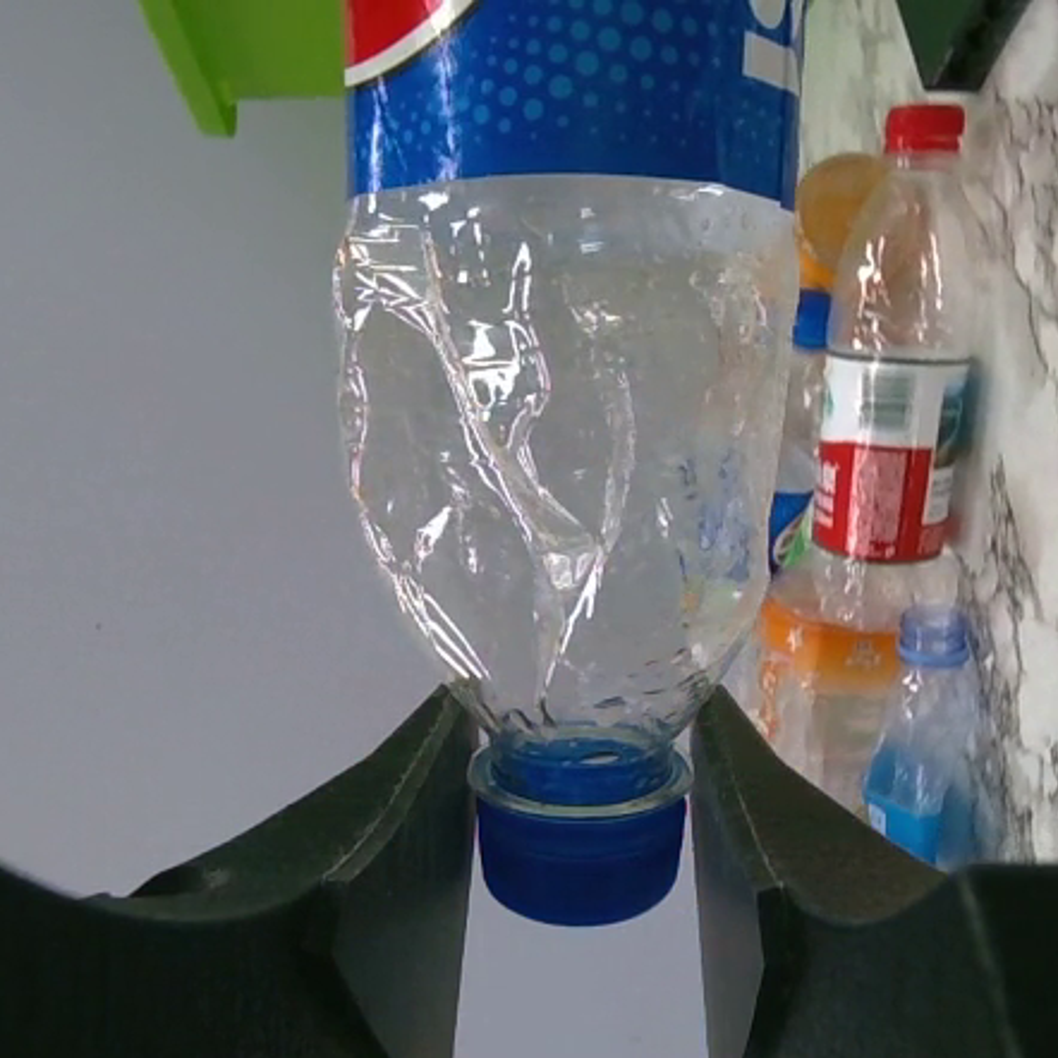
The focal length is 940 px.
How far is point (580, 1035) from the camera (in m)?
0.722
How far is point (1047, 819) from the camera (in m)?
0.388
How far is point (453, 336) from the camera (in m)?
0.102
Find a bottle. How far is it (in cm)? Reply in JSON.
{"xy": [566, 264], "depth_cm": 9.8}
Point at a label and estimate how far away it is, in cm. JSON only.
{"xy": [666, 89], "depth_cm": 9.5}
